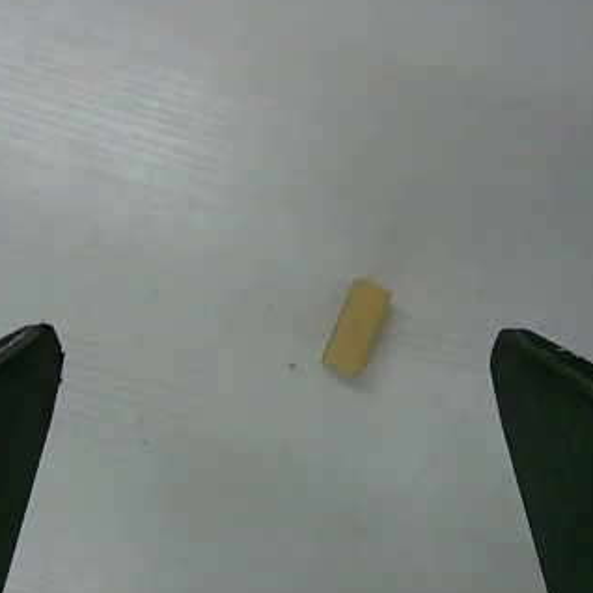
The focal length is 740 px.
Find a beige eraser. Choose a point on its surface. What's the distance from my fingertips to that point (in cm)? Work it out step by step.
Where the fingertips would meet: at (271, 344), depth ~ 14.9 cm
Beige eraser: at (362, 314), depth ~ 26.0 cm
Ahead = object depth - fingertip depth = 26.0 - 14.9 = 11.1 cm
Right of the fingertips ~ 3.2 cm
Down from the fingertips ~ 0.5 cm
Distance = sqrt(ahead**2 + right**2 + down**2) = sqrt(11.1**2 + 3.2**2 + 0.5**2) = 11.6 cm
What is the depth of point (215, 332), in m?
0.279
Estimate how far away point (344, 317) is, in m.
0.261
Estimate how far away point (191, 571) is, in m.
0.267
